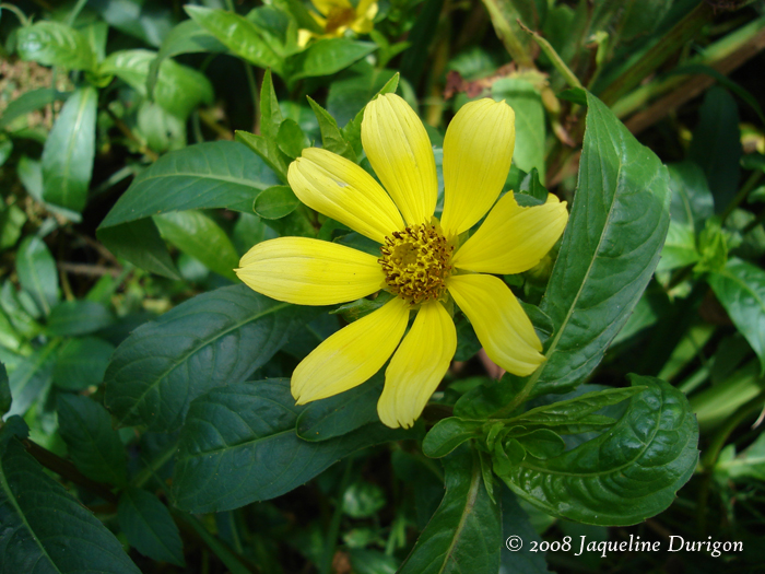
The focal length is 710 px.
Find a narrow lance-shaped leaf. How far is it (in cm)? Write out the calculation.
Pixel: (197, 353)
Endpoints: (107, 403), (317, 307)
Size in pixels = √((317 − 107)² + (403 − 307)²) = 231 px
Physical size ≈ 3.8 cm
Depth = focal length × physical size ÷ size in pixels = 710 × 3.8 ÷ 231 = 11.7 cm
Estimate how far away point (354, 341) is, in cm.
10.5
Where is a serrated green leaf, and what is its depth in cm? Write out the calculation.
Pixel: (602, 248)
Endpoints: (569, 388), (631, 135)
Size in pixels = √((631 − 569)² + (388 − 135)²) = 260 px
Physical size ≈ 3.9 cm
Depth = focal length × physical size ÷ size in pixels = 710 × 3.9 ÷ 260 = 10.7 cm
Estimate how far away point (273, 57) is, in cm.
14.5
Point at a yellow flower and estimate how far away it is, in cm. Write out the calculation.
Pixel: (410, 255)
Endpoints: (328, 396), (492, 101)
Size in pixels = √((492 − 328)² + (396 − 101)²) = 338 px
Physical size ≈ 5.1 cm
Depth = focal length × physical size ÷ size in pixels = 710 × 5.1 ÷ 338 = 10.7 cm
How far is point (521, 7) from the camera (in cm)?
15.0
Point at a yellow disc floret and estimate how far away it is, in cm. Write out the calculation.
Pixel: (416, 262)
Endpoints: (415, 225), (418, 304)
Size in pixels = √((418 − 415)² + (304 − 225)²) = 79 px
Physical size ≈ 1.2 cm
Depth = focal length × physical size ÷ size in pixels = 710 × 1.2 ÷ 79 = 10.8 cm
